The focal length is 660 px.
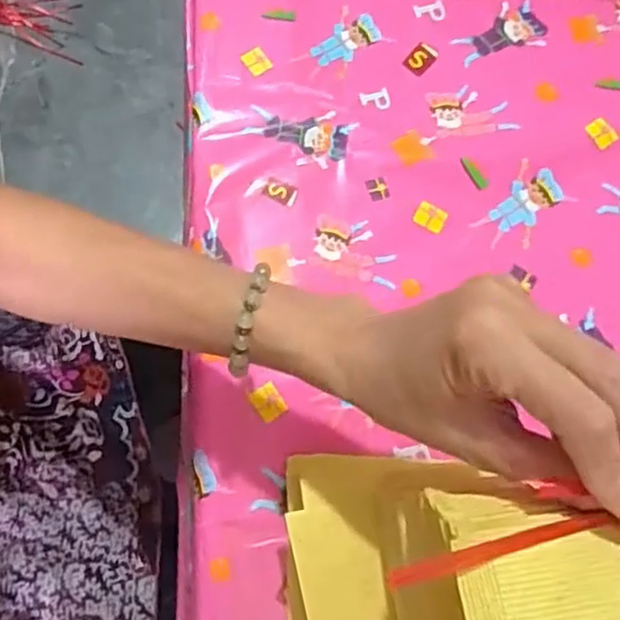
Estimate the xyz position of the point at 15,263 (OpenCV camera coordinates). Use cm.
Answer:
(-14.9, -2.4, 31.4)

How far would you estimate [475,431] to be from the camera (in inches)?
11.05

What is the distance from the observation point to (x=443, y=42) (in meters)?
0.510

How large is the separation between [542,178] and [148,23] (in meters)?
1.030

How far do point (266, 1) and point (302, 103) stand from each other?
0.312ft

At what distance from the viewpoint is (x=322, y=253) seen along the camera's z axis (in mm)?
465

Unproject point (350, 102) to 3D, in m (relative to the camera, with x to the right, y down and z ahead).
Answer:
(0.028, -0.158, 0.488)

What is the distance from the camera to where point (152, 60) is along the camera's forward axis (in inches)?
49.17

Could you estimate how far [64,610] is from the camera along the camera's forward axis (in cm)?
51.6

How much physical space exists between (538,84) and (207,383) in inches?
13.10

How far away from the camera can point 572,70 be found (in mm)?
517

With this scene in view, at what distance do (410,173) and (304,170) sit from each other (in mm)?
77

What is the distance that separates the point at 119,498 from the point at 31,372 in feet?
0.425

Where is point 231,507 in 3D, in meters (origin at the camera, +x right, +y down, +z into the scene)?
(-0.052, 0.113, 0.422)

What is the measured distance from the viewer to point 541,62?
51.8 cm

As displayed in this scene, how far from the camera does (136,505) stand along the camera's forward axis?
0.582 m

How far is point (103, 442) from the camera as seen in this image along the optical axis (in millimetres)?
576

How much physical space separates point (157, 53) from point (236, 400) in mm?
1027
